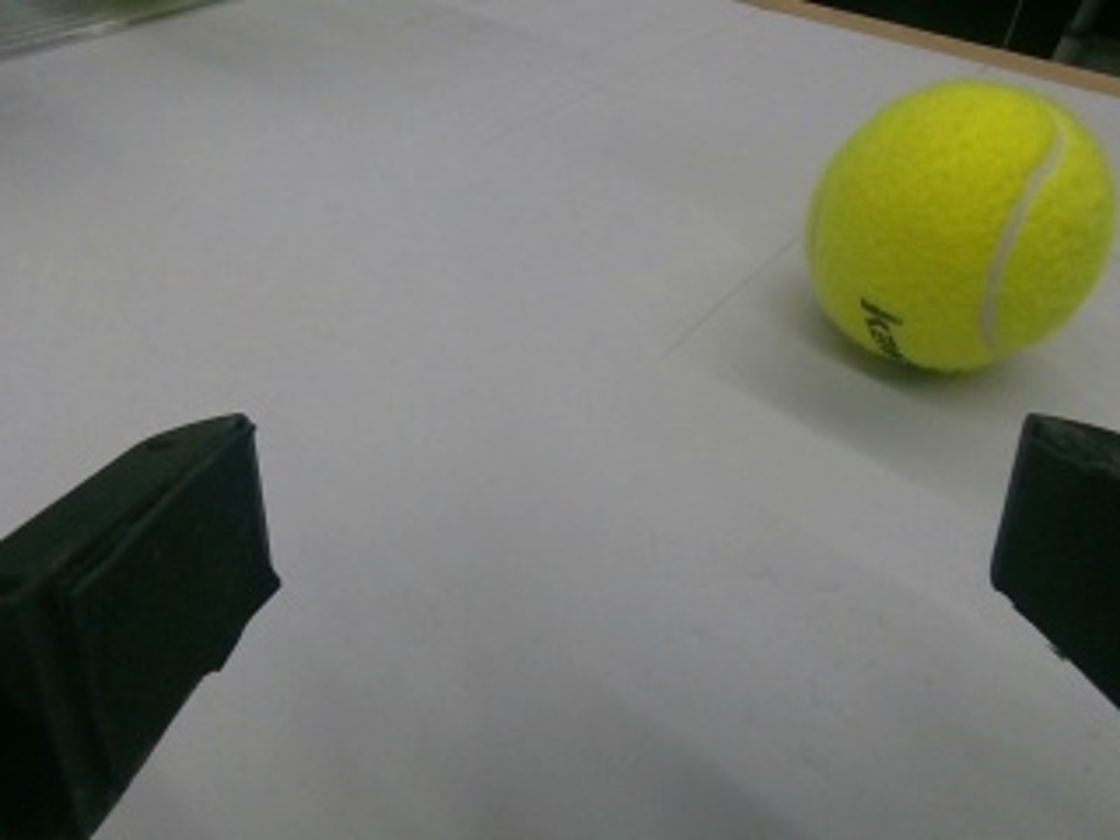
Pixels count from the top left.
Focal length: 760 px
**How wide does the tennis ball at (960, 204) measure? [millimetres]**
61

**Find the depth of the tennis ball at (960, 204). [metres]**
0.153

